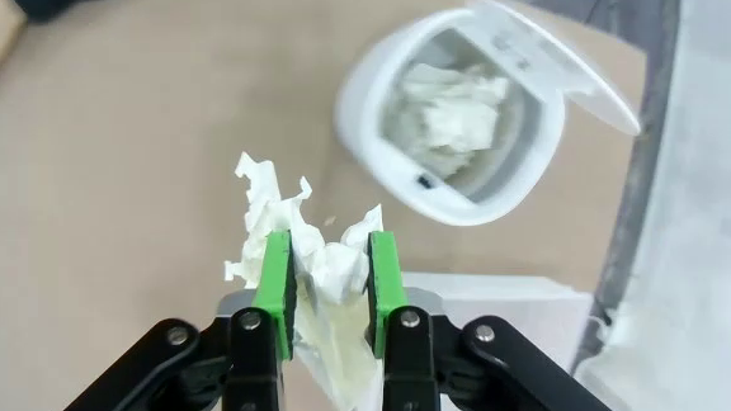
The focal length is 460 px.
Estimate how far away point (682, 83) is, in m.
1.417
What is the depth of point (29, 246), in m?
0.358
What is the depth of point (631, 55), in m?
0.470
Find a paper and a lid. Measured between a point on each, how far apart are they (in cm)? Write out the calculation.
Paper: at (442, 109), depth ≈ 32.6 cm
Lid: at (589, 80), depth ≈ 19.7 cm
Offset in the image plane ≈ 5.2 cm
Depth offset = 32.6 - 19.7 = 12.9 cm
Total distance = sqrt(offset in the image plane^2 + depth offset^2) = sqrt(5.2^2 + 12.9^2) = 13.9 cm
